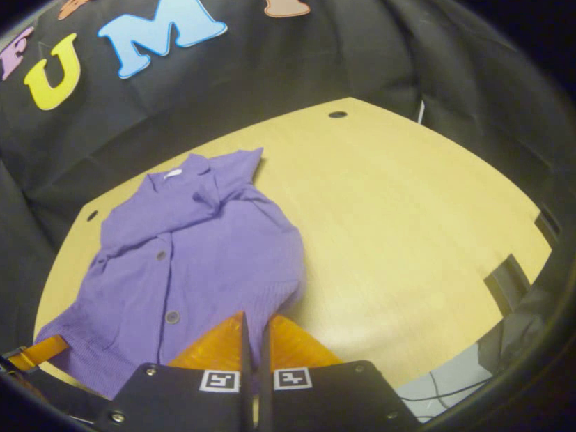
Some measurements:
The range from the camera to point (x=339, y=79) is 58.1 cm.
Point (x=168, y=270) has a depth from the camera of 28.4 cm.
Relative to the camera, point (x=254, y=178) is deeper than point (x=359, y=367) by 35.2 cm.
The distance of point (x=254, y=178) from point (x=313, y=192) is about 12.9 cm.
The distance from the camera to point (x=245, y=148) is 52.4 cm.
The photo places point (x=123, y=72) at a depth of 38.0 cm.
In camera coordinates, point (x=313, y=192) has a depth of 35.4 cm.
